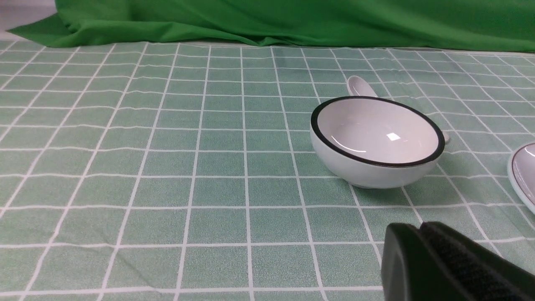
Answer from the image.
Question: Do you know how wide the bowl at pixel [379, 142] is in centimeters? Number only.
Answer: 11.3

